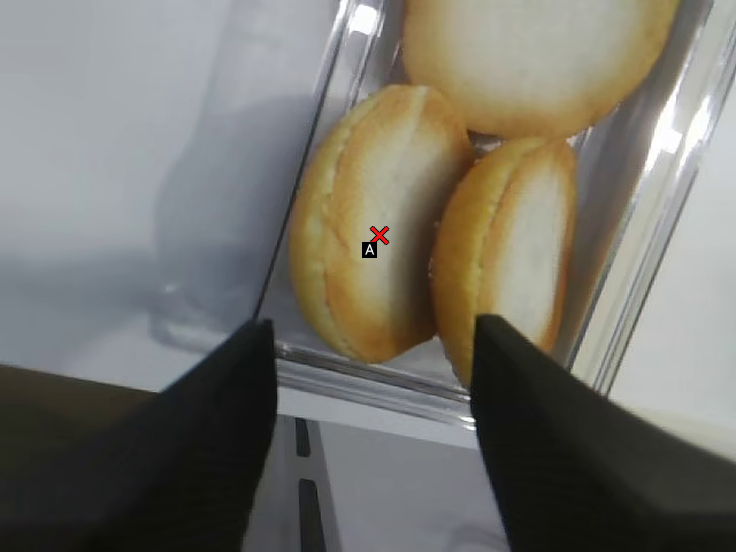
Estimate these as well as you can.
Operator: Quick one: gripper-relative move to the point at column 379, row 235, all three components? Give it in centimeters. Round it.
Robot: The point at column 379, row 235 is 0cm right, 1cm up and 6cm forward.
